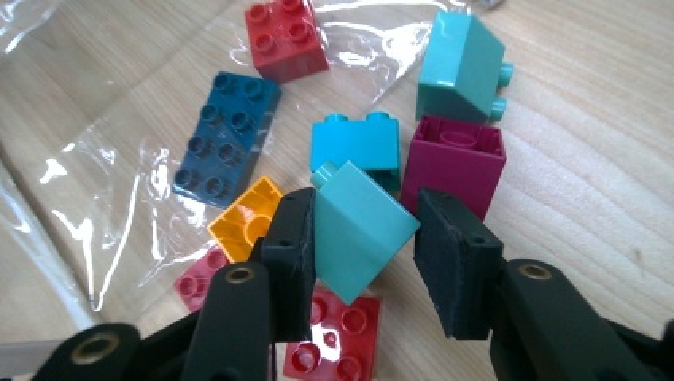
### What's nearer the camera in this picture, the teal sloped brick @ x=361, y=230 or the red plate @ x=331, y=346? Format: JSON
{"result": "teal sloped brick"}

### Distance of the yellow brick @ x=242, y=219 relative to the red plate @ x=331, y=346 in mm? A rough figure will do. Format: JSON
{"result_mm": 59}

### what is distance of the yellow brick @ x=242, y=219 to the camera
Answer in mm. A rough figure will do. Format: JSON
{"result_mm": 138}

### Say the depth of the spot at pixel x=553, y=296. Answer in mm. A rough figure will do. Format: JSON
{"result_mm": 61}

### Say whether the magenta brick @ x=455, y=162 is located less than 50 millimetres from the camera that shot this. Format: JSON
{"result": false}

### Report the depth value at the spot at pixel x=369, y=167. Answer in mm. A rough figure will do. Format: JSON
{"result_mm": 117}

